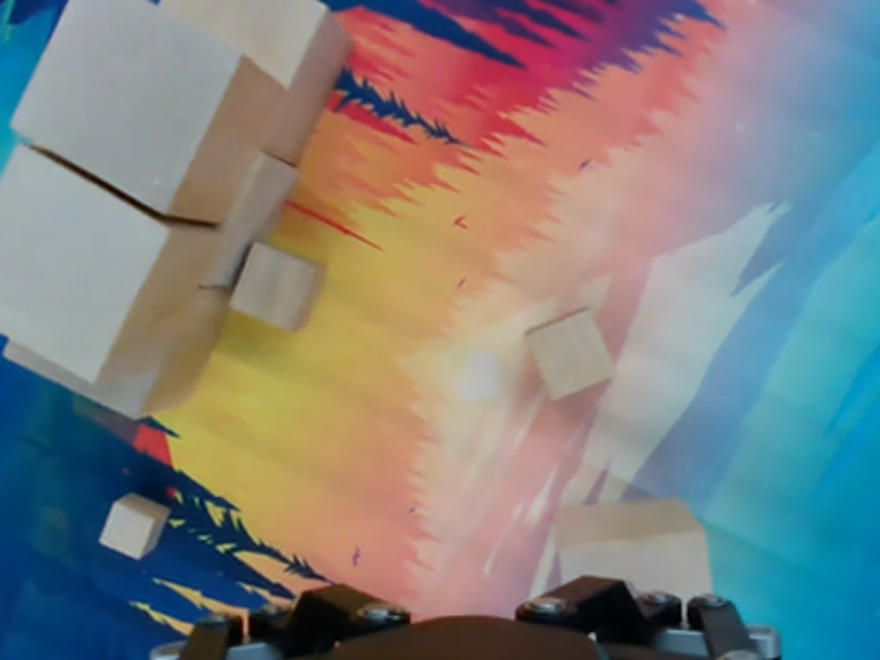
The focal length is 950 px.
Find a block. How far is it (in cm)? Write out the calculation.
Position in the image: (149, 104)
Opposite edges: (107, 183), (193, 25)
Span in the image = sqrt((193 - 107)**2 + (183 - 25)**2) = 180 px
Actual span ~ 5.2 cm
Depth = focal length * actual span / span in the image = 950 * 5.2 / 180 = 27.4 cm
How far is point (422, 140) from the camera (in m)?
0.361
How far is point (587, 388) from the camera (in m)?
0.361
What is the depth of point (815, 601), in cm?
36.3
